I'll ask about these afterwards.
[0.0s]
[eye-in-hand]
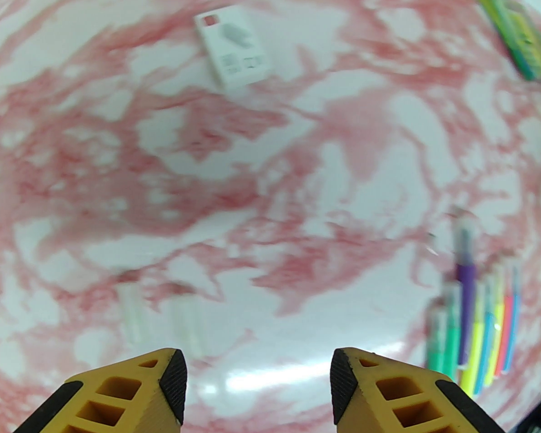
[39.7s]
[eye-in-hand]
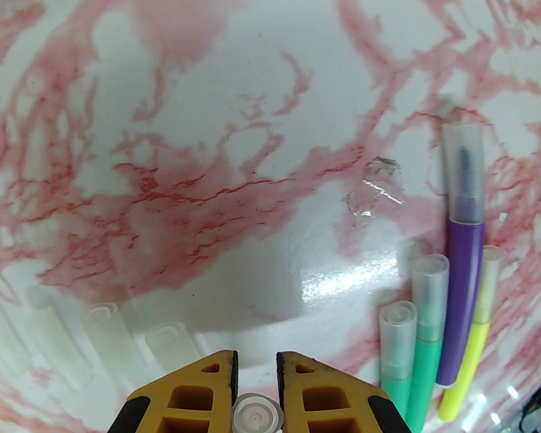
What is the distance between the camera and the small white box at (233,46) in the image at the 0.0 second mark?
16.0 cm
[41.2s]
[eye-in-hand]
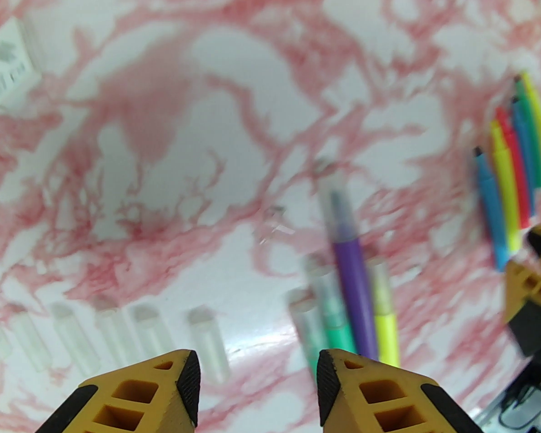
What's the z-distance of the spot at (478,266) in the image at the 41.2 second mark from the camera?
21.2 cm
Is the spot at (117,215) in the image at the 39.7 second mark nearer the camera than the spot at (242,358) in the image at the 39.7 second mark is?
yes
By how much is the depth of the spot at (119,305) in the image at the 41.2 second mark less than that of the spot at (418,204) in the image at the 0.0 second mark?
5.0 cm
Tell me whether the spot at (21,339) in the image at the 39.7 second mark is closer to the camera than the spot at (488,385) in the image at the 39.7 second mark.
yes
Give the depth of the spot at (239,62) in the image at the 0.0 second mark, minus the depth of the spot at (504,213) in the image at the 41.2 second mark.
-4.6 cm
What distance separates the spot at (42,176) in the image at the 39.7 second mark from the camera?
7.9 cm
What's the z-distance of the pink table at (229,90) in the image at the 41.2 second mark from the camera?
15.0 cm
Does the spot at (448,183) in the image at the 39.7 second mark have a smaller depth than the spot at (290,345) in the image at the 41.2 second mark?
yes
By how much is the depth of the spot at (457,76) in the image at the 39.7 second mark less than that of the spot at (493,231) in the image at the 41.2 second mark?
11.4 cm
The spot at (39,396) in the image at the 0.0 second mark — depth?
15.1 cm
